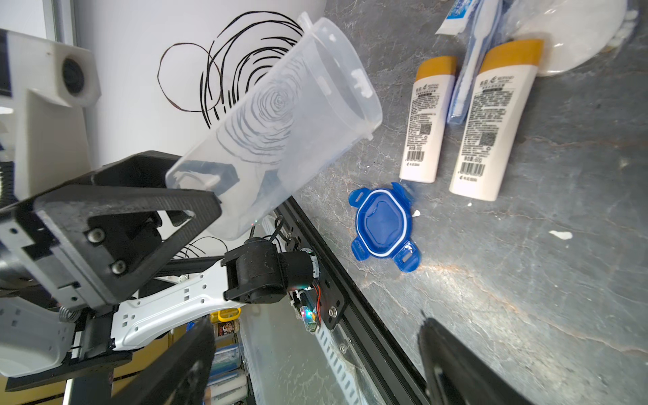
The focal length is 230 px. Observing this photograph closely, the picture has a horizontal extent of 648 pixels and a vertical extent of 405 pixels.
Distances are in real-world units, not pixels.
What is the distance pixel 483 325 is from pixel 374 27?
0.375 meters

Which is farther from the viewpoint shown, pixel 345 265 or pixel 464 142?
pixel 345 265

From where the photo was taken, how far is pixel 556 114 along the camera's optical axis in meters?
0.174

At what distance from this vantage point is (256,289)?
319 mm

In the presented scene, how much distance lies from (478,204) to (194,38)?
53.4 centimetres

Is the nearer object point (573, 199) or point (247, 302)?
point (573, 199)

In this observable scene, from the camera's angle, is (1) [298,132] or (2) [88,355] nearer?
(1) [298,132]

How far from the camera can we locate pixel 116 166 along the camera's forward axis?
0.539 feet

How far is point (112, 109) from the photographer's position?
0.426 meters

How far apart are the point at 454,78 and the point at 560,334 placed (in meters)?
0.220

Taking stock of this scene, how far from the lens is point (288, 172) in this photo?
150 millimetres

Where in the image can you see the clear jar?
(280, 123)

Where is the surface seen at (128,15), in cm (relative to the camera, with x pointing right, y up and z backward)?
(-31.8, 29.2, -38.0)

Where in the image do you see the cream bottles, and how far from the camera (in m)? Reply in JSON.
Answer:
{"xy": [425, 118], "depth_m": 0.236}

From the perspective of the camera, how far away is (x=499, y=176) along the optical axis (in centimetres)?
18.4

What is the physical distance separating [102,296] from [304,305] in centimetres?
33.2

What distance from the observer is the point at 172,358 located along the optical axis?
6.9 cm

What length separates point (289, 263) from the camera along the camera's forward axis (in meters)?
0.370

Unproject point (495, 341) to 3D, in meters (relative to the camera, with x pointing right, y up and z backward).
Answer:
(0.155, -0.113, -0.197)
